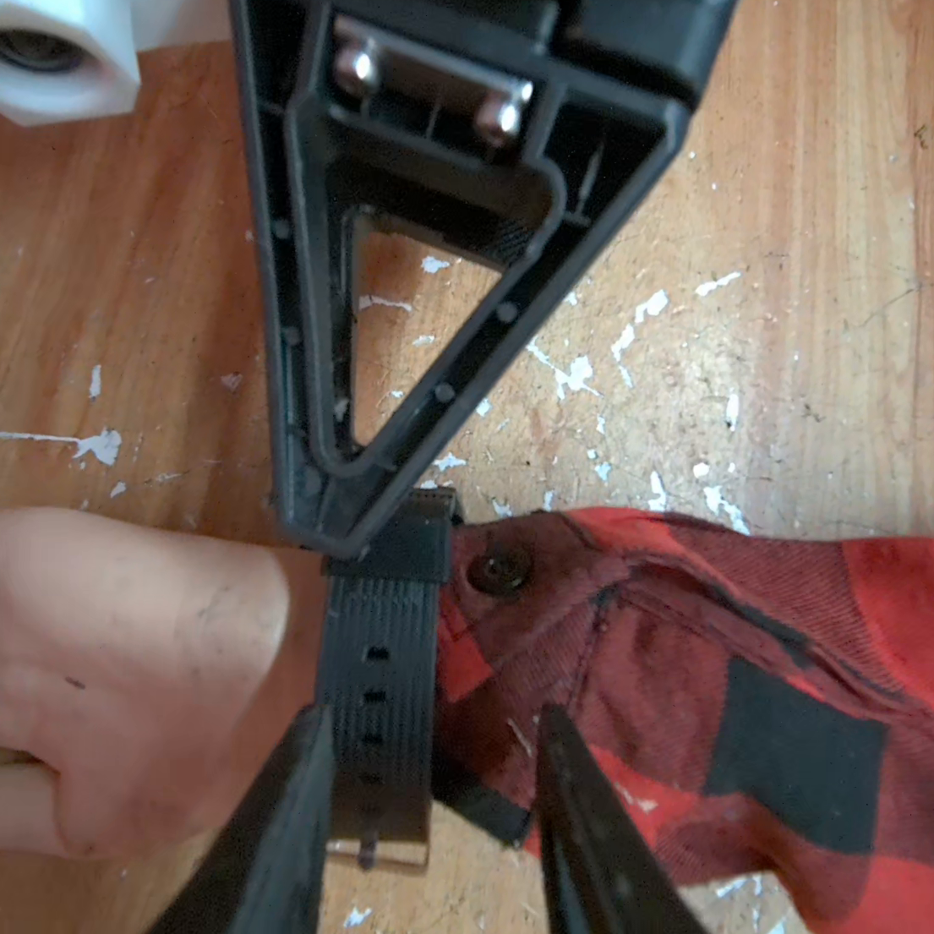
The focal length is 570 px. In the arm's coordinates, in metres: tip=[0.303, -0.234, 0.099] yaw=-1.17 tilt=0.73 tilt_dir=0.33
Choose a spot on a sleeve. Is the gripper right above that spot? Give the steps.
Sleeve: at (919, 724)
Where the gripper would land: (427, 720)
Error right in the picture ~ 0.095 m
Error up in the picture ~ -0.003 m
Picture right, in the arm's axes = (cos(yaw), sin(yaw)) = (cos(-1.17), sin(-1.17)) = (0.390, -0.921)
Picture up, in the arm's axes = (-sin(yaw), cos(yaw)) = (0.921, 0.390)
Move = error right * picture right + error up * picture up = 0.095 * (0.390, -0.921) + (-0.003) * (0.921, 0.390) = (0.034, -0.089) m
New position = tip + move = (0.303, -0.234) + (0.034, -0.089) = (0.337, -0.323) m
Length of the move = sqrt(0.034**2 + (-0.089)**2) = 0.095 m
Lined up (within 0.02 m)? 0.095 >= 0.02, so no
